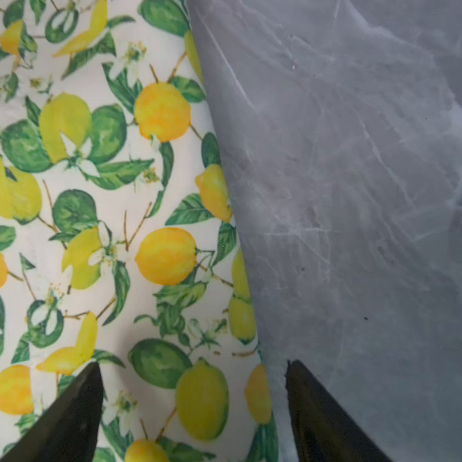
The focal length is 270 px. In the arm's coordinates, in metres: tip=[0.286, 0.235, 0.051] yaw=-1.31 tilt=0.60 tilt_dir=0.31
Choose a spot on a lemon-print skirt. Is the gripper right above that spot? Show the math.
Lemon-print skirt: pixel (28, 238)
Where the gripper would land: (197, 364)
Offset right in the image ≈ -0.075 m
Offset up in the image ≈ 0.047 m
Image right, in the arm's axes = (cos(yaw), sin(yaw)) = (cos(-1.31), sin(-1.31)) = (0.258, -0.966)
Image up, in the arm's axes = (-sin(yaw), cos(yaw)) = (0.966, 0.258)
Move = offset right × image right + offset up × image up = -0.075 × (0.258, -0.966) + 0.047 × (0.966, 0.258) = (0.026, 0.085) m
Target = tip + move = (0.286, 0.235) + (0.026, 0.085) = (0.312, 0.320) m
Length of the move = √(0.026² + 0.085²) = 0.089 m
Lined up (within 0.02 m)? 0.089 ≥ 0.02, so no
